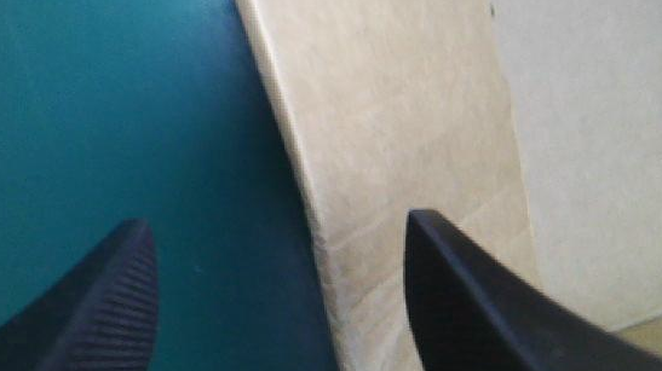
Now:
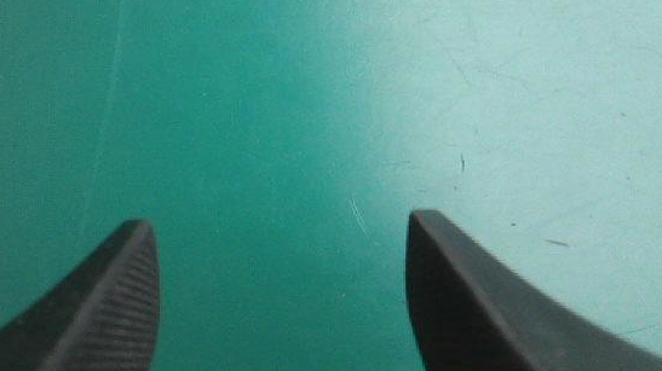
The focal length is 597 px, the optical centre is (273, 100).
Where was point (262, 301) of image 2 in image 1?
out of view
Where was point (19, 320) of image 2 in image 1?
on the gripper
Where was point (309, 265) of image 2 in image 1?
out of view
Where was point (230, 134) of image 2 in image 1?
out of view
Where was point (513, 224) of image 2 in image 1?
out of view
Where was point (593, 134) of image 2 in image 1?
out of view
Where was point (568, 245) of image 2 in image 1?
out of view
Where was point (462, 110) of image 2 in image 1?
out of view
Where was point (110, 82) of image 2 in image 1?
out of view
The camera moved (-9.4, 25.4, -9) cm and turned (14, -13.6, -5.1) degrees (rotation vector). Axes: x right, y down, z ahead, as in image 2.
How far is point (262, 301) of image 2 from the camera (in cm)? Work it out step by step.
In image 1: out of view, so can't triangulate
Estimated depth ≈ 28.3 cm
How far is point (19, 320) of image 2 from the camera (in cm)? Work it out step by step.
In image 1: it moves with the camera, so can't triangulate
Estimated depth ≈ 8.2 cm
